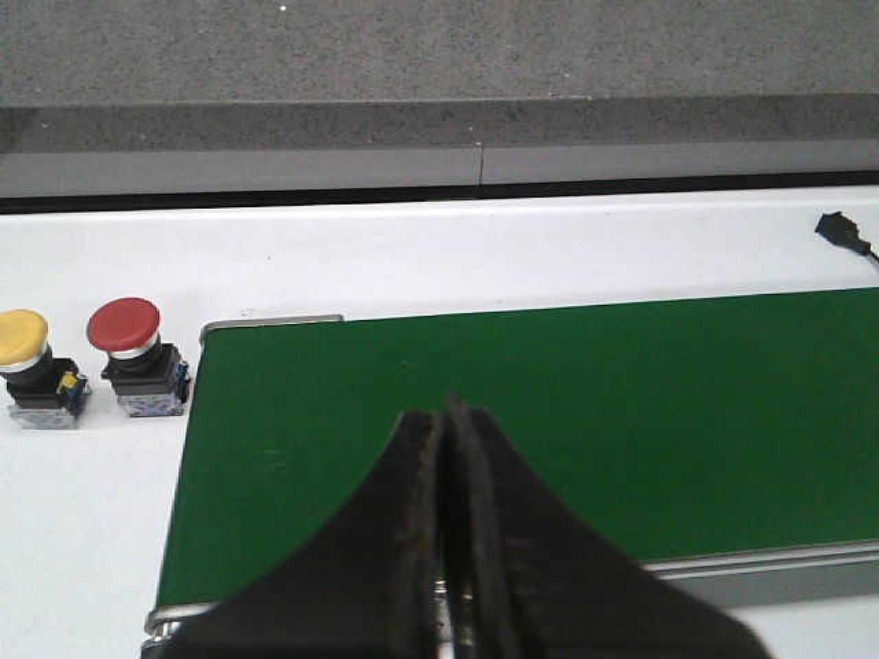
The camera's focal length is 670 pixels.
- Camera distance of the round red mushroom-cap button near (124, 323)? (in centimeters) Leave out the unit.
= 37.2
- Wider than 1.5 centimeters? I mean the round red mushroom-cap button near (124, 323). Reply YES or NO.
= YES.
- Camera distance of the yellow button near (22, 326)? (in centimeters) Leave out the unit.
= 36.8
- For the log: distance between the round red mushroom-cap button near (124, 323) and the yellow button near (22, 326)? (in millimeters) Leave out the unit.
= 53
